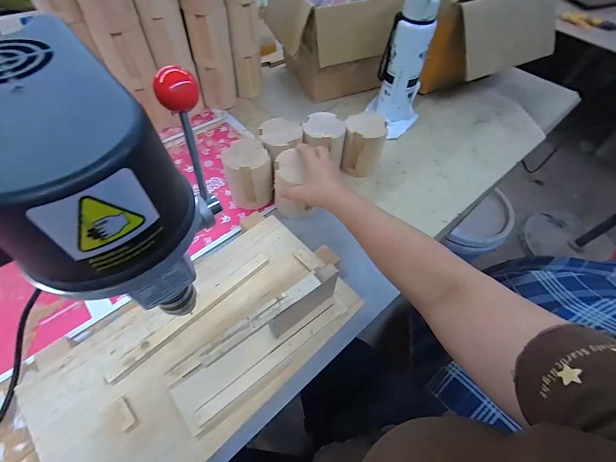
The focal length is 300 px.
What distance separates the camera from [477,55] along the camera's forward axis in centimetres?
65.6

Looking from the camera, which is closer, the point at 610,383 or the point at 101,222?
the point at 101,222

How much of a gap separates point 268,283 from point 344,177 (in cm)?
28.4

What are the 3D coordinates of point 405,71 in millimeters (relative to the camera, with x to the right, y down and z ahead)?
(198, -322, 602)

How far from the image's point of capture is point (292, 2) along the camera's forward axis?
2.010 ft

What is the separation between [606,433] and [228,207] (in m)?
0.523

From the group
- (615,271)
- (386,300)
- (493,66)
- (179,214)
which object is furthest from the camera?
(615,271)

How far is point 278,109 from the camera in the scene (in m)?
0.718

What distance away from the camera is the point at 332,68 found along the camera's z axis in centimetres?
68.0

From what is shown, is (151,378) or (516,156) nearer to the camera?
(151,378)

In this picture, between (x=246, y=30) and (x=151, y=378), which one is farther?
(x=246, y=30)

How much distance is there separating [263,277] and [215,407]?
0.172 m

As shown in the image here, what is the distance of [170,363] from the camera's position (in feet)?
1.214

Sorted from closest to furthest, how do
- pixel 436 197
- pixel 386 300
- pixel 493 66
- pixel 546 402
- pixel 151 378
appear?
pixel 546 402
pixel 151 378
pixel 386 300
pixel 436 197
pixel 493 66

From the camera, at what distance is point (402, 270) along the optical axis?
345 millimetres

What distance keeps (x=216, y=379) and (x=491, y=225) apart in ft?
3.032

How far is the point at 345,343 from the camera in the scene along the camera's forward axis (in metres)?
0.426

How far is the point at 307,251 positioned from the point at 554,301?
0.616 meters

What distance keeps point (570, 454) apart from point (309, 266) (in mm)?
326

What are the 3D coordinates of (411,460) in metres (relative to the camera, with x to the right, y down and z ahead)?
(0.072, 0.159, 0.206)

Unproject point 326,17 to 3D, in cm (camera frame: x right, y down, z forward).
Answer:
(3.6, -41.1, 57.2)

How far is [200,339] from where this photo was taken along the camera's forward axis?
390 mm

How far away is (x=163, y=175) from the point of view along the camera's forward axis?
0.149m
